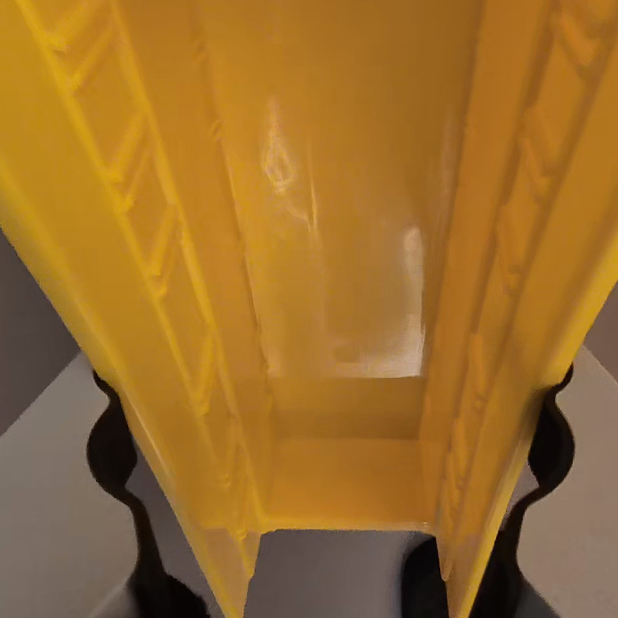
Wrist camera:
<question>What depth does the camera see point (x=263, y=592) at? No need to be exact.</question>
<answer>~37cm</answer>
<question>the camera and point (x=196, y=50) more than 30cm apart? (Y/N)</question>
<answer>N</answer>
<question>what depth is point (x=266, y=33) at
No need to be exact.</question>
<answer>~17cm</answer>
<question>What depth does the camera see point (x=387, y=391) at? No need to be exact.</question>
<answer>~24cm</answer>
